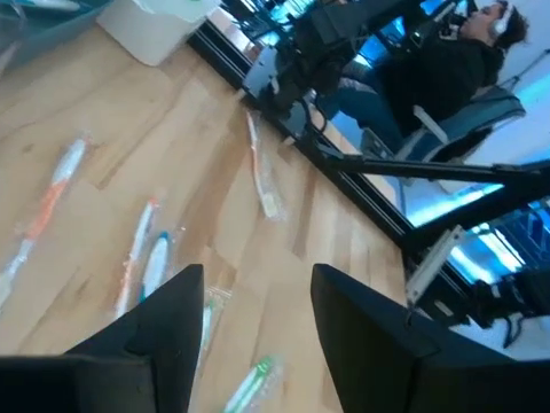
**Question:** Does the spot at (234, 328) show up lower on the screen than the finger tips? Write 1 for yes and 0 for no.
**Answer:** 1

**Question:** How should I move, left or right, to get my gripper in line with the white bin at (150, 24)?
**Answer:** left

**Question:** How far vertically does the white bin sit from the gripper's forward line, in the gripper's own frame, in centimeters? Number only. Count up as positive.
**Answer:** 11.0

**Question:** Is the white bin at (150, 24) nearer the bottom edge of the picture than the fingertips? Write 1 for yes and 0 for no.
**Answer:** 0

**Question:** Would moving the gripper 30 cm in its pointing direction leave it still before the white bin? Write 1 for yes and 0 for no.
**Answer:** 1

